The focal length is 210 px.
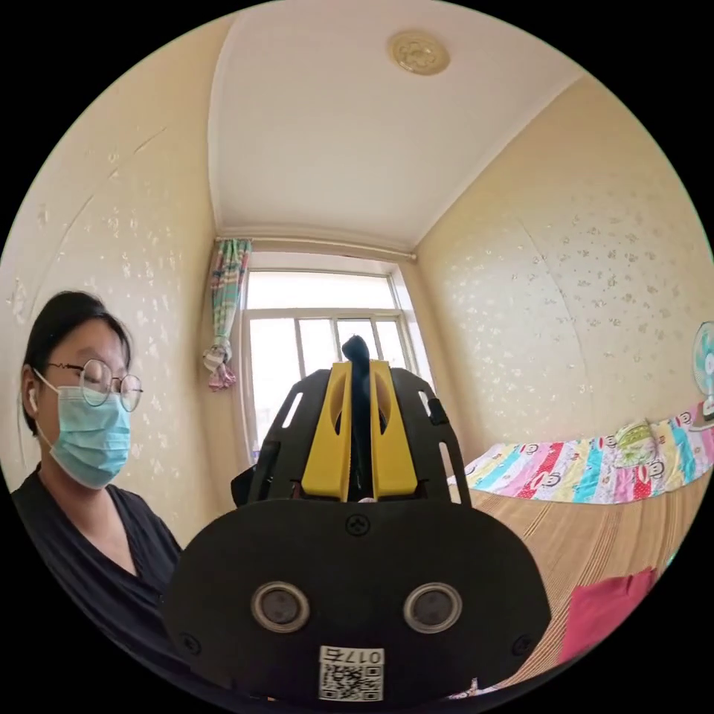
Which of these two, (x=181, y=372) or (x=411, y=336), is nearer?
(x=181, y=372)

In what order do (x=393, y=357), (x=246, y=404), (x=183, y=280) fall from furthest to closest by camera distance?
(x=393, y=357) > (x=246, y=404) > (x=183, y=280)

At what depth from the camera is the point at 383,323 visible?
2262 millimetres

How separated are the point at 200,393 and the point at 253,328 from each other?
762 millimetres

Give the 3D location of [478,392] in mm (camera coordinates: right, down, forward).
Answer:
(1157, 253, 1762)

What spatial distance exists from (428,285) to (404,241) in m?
0.640

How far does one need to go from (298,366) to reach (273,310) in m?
0.595

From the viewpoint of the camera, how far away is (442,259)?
1.978 metres

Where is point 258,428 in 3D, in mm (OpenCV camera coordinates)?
(-800, 519, 1559)

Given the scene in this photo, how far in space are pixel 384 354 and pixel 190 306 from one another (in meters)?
1.812

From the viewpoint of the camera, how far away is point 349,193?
5.128 ft

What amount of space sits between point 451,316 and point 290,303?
164.9 centimetres

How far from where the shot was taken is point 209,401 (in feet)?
4.350

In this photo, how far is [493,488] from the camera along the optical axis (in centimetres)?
91.6

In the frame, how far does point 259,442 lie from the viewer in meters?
1.487

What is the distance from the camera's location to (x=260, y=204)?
1.474 meters

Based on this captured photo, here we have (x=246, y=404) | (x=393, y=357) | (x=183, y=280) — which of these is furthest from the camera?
(x=393, y=357)

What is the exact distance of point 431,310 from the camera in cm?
224.4

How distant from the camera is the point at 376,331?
2194mm

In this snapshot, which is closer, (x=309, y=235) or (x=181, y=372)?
(x=181, y=372)

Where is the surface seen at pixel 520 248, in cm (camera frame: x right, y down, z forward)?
(130.4, -92.5, 117.8)

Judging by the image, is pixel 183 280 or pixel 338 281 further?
pixel 338 281

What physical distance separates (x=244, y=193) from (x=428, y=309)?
87.64 inches
